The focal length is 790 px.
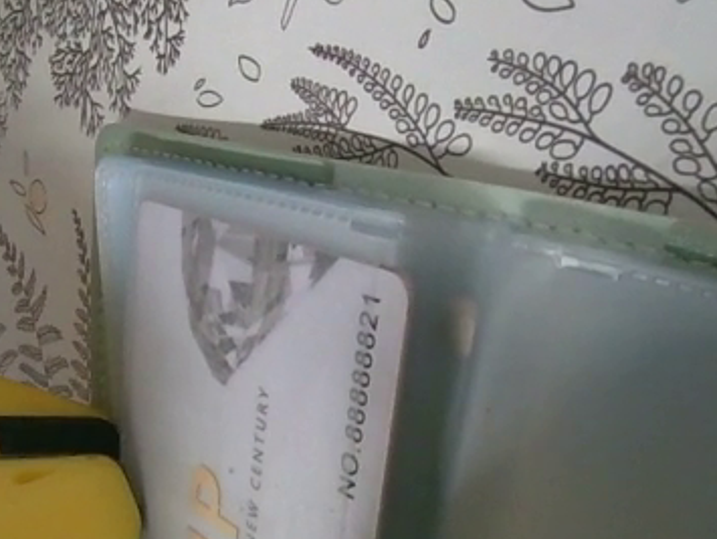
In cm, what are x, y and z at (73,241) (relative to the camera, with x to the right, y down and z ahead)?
(-5.7, -0.6, 15.6)

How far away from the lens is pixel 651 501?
7.4 centimetres

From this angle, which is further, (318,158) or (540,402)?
(318,158)

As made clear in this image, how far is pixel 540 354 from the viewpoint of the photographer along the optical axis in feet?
0.266

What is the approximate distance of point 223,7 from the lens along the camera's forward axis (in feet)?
0.397

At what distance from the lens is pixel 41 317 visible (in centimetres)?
16.8

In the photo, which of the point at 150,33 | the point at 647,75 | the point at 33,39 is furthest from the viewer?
the point at 33,39

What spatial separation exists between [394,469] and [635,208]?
0.039 meters

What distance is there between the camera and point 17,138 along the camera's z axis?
17.0 cm

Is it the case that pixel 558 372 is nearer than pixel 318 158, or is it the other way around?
pixel 558 372

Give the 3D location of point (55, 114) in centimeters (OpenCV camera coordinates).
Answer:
(-6.1, -3.1, 15.8)

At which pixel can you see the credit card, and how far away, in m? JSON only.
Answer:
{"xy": [267, 441], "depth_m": 0.104}

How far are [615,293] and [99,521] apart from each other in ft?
0.273

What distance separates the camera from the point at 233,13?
0.120 m

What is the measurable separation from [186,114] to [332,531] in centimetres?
7.0

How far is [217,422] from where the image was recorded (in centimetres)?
11.2

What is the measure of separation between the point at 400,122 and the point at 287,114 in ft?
0.068

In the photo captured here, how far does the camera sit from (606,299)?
0.076 meters
